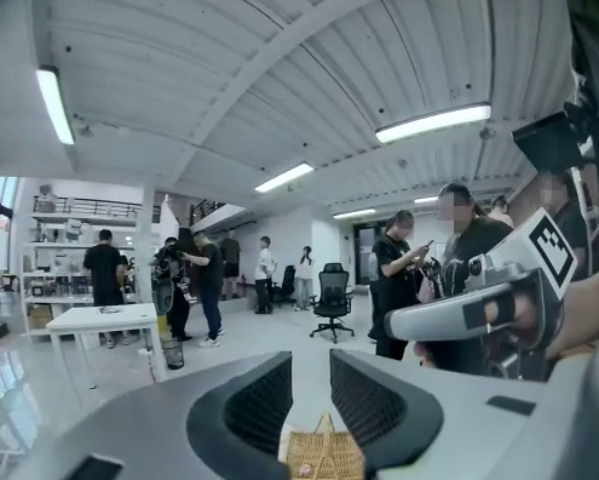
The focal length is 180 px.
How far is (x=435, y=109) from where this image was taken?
1579 mm

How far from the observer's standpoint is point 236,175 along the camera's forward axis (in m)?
3.326

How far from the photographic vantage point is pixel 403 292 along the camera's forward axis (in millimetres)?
1155

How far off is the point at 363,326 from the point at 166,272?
3160 mm

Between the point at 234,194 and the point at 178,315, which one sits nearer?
the point at 178,315

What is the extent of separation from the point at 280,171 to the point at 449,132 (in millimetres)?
2730

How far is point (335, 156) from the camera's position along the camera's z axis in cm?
284.4

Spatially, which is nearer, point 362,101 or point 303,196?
point 362,101

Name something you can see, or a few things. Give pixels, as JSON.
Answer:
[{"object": "basket", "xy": [326, 473]}]

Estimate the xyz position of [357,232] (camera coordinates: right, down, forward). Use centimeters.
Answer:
(173.5, -25.2, 532.1)

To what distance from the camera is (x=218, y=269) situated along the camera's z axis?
2306mm

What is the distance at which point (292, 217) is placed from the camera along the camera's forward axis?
508.4cm

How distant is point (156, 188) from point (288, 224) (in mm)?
3282

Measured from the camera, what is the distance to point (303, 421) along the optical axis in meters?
0.928

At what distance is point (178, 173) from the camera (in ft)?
9.173

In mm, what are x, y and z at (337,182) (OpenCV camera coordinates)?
(776, -1217, 3740)

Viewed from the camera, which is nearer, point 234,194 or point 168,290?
point 168,290

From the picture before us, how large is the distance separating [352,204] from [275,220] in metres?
2.252
